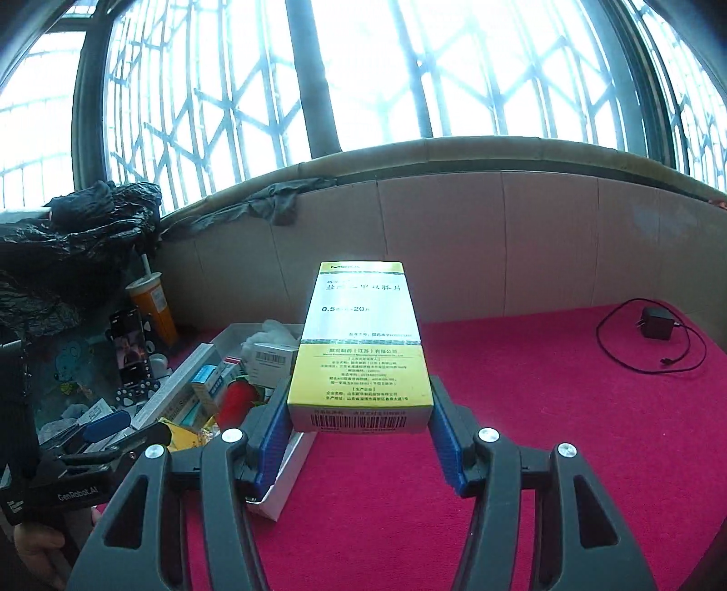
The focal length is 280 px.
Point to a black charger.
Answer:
[654, 328]

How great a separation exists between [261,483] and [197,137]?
35.84 inches

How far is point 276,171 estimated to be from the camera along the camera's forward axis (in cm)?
44.6

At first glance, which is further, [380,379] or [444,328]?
[444,328]

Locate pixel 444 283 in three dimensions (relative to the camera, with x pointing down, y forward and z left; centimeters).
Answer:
(-4.3, 45.5, -14.2)

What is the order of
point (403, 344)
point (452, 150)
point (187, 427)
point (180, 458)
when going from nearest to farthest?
point (180, 458)
point (403, 344)
point (187, 427)
point (452, 150)

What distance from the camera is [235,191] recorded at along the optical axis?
46.9 centimetres

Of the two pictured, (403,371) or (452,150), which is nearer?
(403,371)

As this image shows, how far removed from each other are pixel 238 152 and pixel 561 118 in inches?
33.51

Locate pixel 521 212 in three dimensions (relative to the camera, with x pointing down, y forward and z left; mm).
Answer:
(-156, 377, -261)

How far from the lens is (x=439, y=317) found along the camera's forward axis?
0.483 metres

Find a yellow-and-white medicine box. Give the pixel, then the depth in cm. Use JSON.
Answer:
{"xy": [359, 346], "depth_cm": 11.5}

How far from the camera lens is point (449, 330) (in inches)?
17.94

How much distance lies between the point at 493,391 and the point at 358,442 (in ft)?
0.575

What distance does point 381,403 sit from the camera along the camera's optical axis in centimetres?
9.2

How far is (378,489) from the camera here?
0.226 meters

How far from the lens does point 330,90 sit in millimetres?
438

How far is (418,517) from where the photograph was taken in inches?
7.53

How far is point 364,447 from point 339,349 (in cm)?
21.1
